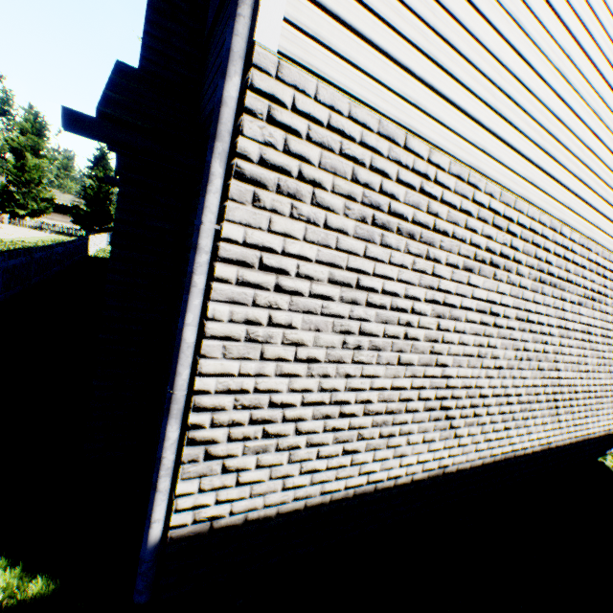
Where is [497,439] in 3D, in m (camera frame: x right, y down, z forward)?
(2.41, 1.67, 3.86)

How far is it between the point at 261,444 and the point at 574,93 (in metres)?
4.42

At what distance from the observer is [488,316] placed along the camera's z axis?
3.18 metres

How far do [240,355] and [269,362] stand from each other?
0.21 meters

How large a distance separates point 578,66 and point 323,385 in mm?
3967

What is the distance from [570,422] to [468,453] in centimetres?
269

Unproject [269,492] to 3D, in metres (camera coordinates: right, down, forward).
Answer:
(-0.28, 1.40, 2.30)

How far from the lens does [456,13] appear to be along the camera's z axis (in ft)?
7.18

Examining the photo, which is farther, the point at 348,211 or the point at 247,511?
the point at 247,511

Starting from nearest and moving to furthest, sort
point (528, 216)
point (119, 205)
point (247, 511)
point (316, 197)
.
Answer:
1. point (316, 197)
2. point (247, 511)
3. point (119, 205)
4. point (528, 216)

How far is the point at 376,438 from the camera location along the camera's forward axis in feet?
9.04

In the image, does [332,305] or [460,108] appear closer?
[332,305]

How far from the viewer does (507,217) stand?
2.98 meters

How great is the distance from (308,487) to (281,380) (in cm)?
102

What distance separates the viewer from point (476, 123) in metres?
2.51

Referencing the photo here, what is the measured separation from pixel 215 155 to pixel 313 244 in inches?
30.6

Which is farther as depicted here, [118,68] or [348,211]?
[118,68]

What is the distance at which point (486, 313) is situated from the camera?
3.16 m

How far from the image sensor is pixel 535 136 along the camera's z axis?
2.92 metres

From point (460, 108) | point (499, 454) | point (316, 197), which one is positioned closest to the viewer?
point (316, 197)

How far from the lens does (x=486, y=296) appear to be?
3092mm

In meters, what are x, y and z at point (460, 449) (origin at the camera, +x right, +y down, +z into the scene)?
(1.75, 1.63, 3.48)

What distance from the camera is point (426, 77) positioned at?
218 cm
